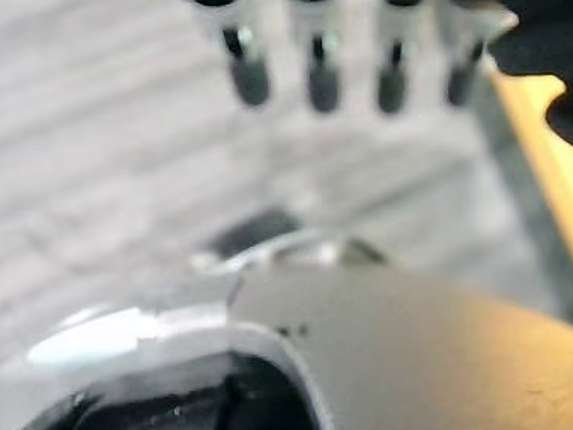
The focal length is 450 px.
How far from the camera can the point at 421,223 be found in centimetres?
56.4

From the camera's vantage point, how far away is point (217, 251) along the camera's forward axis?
56.0 cm

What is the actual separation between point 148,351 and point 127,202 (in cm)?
49.5

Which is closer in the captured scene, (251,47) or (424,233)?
(251,47)

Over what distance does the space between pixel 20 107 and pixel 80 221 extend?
0.490 ft

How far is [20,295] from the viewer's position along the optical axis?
0.549 m

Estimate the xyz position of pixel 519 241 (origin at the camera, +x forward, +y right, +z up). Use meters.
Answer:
(0.564, 0.304, -0.034)

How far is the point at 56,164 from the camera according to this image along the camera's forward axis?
559mm

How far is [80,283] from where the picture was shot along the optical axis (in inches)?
21.75

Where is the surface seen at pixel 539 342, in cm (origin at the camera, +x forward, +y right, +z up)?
(5.7, 3.3, -1.7)

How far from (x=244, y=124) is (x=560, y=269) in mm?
448

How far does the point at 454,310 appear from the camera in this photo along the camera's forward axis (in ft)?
0.208

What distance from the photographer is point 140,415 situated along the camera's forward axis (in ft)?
0.246

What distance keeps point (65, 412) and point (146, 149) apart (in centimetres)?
50.9

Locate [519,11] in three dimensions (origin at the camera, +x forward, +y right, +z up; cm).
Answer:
(5.7, 3.1, 2.7)

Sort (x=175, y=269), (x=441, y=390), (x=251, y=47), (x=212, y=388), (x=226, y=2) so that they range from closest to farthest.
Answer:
(x=441, y=390)
(x=212, y=388)
(x=226, y=2)
(x=251, y=47)
(x=175, y=269)

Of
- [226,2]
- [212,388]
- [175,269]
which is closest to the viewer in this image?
[212,388]

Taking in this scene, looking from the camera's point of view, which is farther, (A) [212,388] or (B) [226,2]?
(B) [226,2]

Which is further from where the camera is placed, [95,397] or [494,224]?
[494,224]

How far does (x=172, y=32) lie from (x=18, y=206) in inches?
10.62

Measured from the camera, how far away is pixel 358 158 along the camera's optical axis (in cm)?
56.7

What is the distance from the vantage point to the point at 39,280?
55.1 centimetres

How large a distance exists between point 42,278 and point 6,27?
29.5 cm
